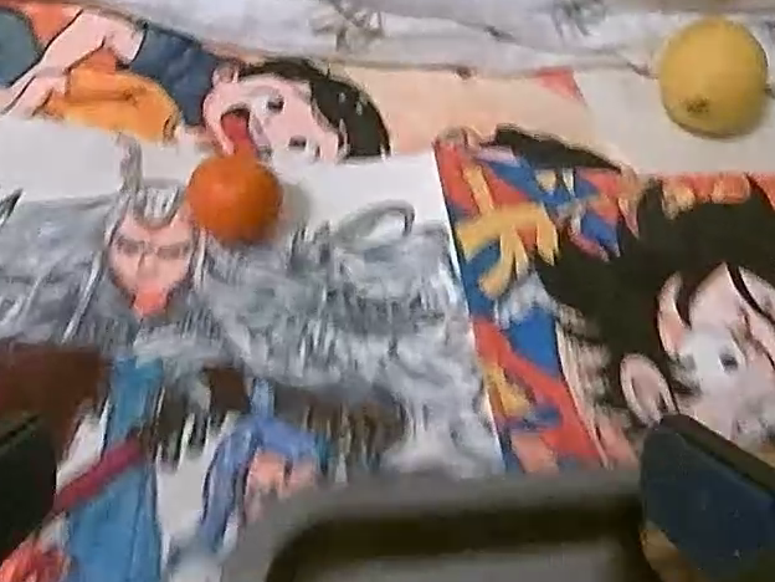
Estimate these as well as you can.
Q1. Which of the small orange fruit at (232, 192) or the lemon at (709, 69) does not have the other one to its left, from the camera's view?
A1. The small orange fruit.

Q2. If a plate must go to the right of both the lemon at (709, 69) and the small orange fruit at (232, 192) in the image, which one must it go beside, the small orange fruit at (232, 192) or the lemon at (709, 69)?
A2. The lemon.

